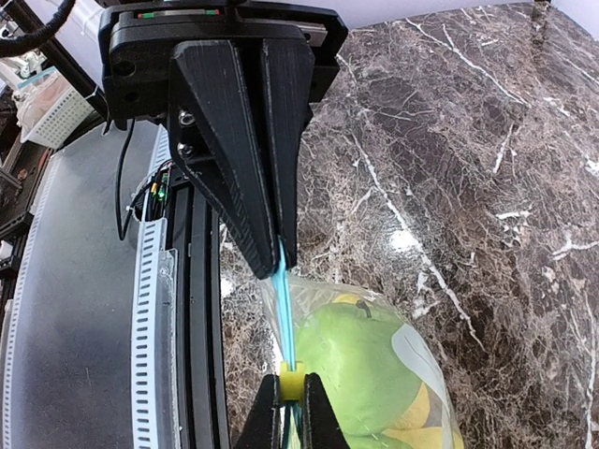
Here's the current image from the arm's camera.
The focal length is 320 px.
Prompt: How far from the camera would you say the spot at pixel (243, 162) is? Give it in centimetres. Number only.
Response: 9.5

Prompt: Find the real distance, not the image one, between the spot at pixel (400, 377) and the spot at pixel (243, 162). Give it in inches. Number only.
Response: 4.7

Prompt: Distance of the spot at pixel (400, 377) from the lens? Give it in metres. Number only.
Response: 0.134

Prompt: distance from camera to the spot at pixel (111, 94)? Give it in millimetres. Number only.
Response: 105

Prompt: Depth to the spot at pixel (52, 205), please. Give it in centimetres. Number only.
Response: 54.7

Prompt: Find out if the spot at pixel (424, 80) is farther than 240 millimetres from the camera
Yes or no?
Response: yes

